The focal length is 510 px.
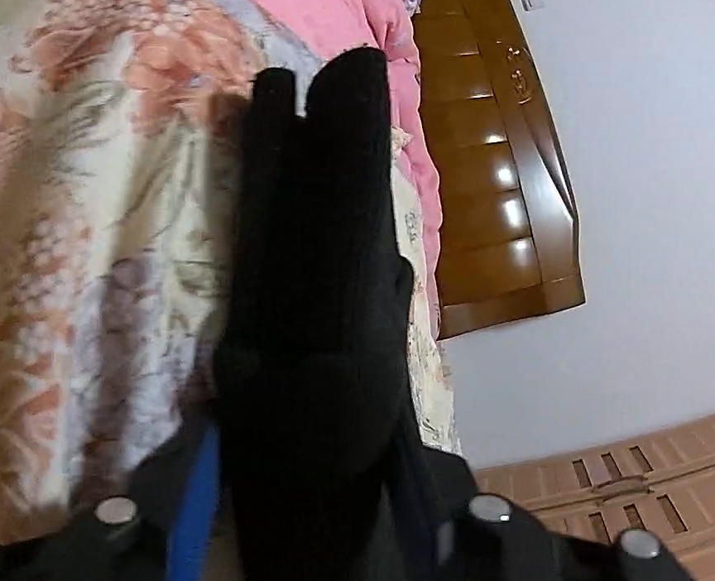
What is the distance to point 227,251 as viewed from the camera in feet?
0.390

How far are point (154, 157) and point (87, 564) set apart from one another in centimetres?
8.3

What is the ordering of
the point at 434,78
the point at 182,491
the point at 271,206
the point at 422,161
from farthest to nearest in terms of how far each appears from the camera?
the point at 434,78, the point at 422,161, the point at 271,206, the point at 182,491

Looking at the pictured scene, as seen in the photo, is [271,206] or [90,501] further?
[271,206]

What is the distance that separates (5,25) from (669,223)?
216.1 centimetres

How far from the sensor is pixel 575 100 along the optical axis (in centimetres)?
178.9

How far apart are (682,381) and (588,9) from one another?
5.149 ft

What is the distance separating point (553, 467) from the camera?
72.91 inches

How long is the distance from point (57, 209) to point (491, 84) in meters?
1.883

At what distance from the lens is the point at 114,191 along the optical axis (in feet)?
0.316

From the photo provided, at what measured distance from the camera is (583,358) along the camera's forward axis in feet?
6.242

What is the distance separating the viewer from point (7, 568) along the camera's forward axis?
2.35 inches

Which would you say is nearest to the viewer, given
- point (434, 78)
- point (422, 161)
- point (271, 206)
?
point (271, 206)

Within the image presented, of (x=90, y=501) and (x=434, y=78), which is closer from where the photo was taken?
(x=90, y=501)

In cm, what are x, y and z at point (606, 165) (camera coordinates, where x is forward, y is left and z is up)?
(179.8, -98.2, 48.5)

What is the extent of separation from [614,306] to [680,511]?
85.0 cm

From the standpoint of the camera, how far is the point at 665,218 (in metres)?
1.771

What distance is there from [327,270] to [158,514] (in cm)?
5.9

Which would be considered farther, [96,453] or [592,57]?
[592,57]

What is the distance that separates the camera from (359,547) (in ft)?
0.350

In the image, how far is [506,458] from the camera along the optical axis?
79.35 inches

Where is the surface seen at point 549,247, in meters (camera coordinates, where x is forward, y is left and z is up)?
(1.785, -0.705, 0.155)

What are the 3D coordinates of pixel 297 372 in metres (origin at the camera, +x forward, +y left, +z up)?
(0.103, 0.012, -0.017)
